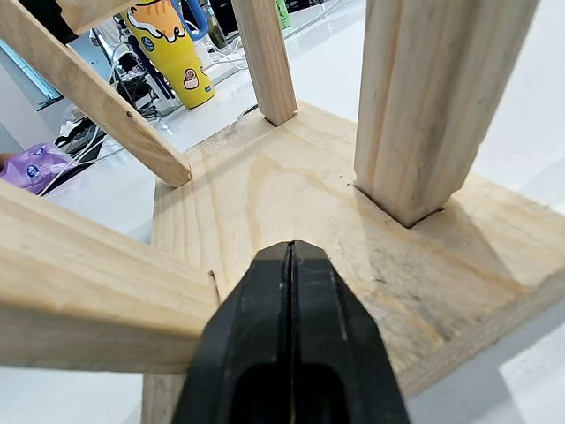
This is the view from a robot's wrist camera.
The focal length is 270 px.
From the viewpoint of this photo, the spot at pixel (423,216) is 97 millimeters away.
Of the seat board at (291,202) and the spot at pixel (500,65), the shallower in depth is the spot at pixel (500,65).
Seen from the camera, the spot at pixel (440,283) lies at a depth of 79 millimeters.
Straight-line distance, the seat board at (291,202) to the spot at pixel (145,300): 81 millimeters.
